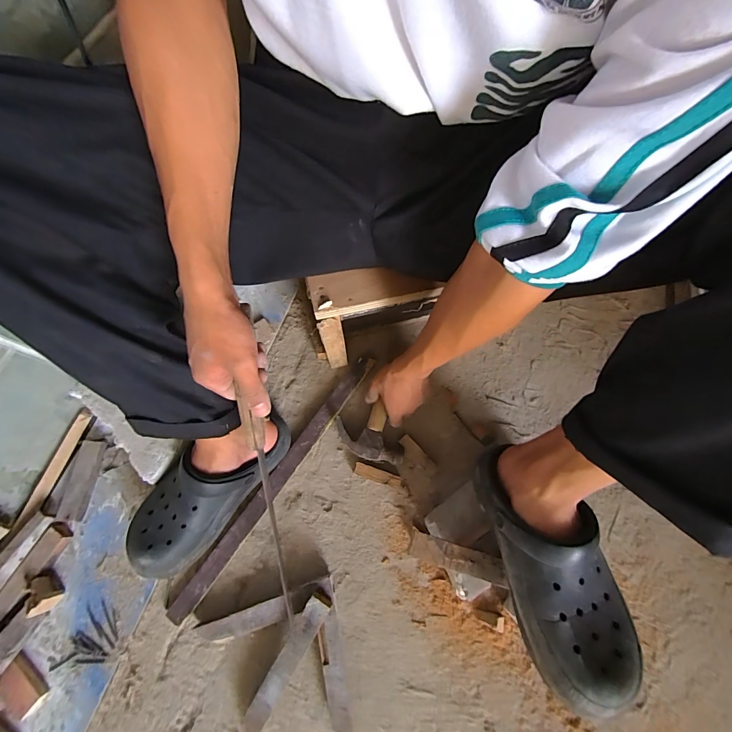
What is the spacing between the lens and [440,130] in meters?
0.29

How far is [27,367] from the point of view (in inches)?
21.44

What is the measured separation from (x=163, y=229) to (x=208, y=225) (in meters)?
0.08

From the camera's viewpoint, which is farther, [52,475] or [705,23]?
[52,475]

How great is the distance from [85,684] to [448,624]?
1.677 ft

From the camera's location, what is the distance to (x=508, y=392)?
0.64m

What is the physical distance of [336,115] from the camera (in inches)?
12.25

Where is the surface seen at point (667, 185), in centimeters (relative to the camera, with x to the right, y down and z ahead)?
(15.3, -9.1, 17.7)

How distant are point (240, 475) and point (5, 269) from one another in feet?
1.14

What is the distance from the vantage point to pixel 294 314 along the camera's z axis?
2.257 feet

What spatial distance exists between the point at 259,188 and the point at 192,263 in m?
0.11

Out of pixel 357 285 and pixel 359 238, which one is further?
pixel 357 285

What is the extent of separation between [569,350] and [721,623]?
0.46 m

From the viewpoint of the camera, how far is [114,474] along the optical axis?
0.57 metres

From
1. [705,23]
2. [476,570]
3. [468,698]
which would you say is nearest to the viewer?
[705,23]

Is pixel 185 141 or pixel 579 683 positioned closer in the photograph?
pixel 185 141

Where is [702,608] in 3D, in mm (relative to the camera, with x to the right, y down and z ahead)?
(508, 367, 529)

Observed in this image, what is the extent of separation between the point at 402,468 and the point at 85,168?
1.788 ft

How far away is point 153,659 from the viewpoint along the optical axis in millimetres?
498

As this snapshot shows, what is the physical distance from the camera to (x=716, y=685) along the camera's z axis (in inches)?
19.82

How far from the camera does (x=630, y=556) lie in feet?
1.83

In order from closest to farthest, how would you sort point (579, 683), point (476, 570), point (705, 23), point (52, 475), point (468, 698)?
1. point (705, 23)
2. point (579, 683)
3. point (476, 570)
4. point (468, 698)
5. point (52, 475)

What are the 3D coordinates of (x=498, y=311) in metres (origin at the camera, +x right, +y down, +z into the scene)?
(0.108, -0.044, 0.286)
